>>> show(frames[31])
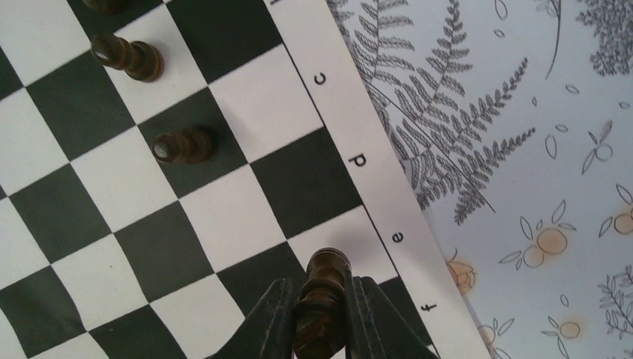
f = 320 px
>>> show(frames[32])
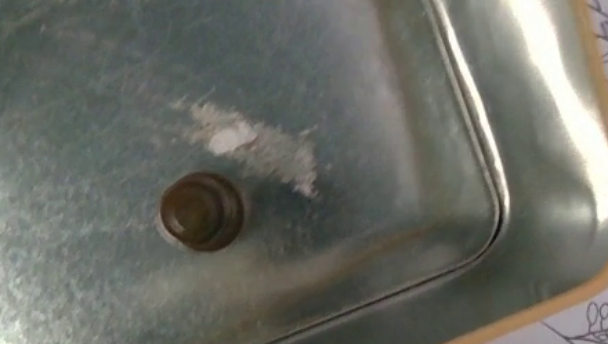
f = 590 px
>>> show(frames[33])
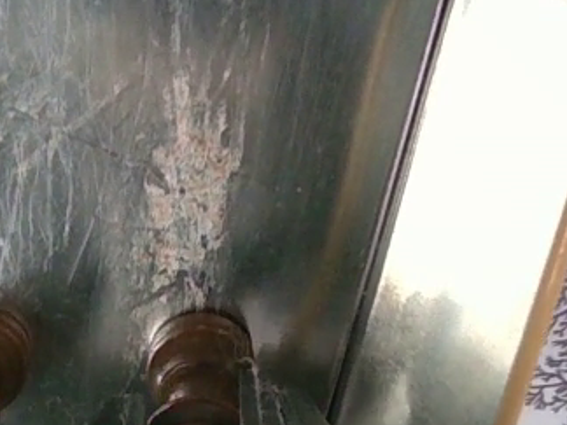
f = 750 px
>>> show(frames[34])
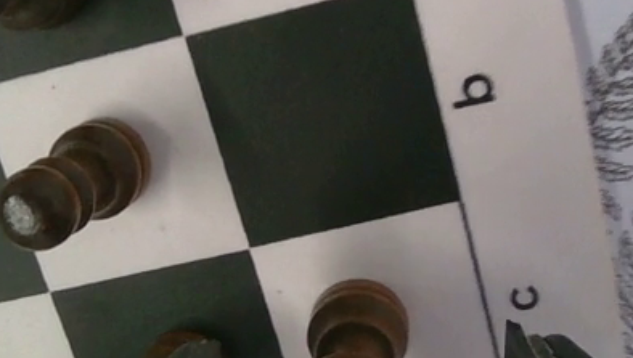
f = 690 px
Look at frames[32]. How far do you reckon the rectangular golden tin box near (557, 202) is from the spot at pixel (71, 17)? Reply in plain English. Around 0.105m, point to point.
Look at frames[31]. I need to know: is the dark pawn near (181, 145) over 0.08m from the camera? Yes
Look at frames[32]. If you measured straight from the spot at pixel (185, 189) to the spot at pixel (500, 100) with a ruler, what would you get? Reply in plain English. Roughly 0.067m in a straight line.
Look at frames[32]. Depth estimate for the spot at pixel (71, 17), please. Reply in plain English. 0.120m.
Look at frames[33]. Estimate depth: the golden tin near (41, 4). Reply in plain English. Its depth is about 0.108m.
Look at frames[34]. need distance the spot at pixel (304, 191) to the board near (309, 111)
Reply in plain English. About 0.014m apart.
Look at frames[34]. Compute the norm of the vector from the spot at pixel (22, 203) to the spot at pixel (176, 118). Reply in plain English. About 0.029m, straight-line.
